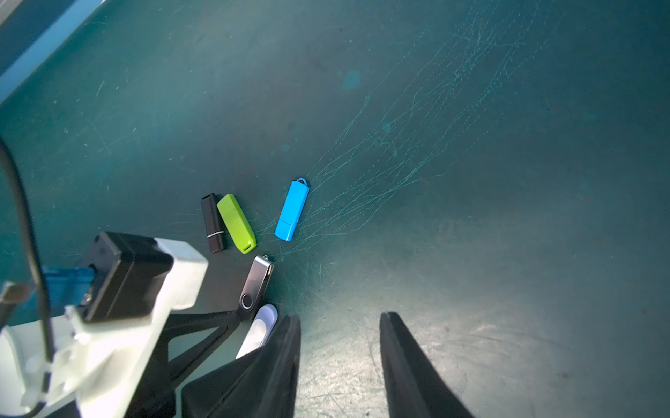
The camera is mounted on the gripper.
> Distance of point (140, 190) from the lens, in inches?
The depth is 11.5 in.
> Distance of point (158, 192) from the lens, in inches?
The depth is 11.1 in.
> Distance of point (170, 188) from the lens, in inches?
The depth is 10.9 in.
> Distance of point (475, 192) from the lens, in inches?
The depth is 7.2 in.
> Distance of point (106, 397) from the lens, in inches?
The depth is 4.5 in.
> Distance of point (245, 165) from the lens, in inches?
The depth is 9.8 in.
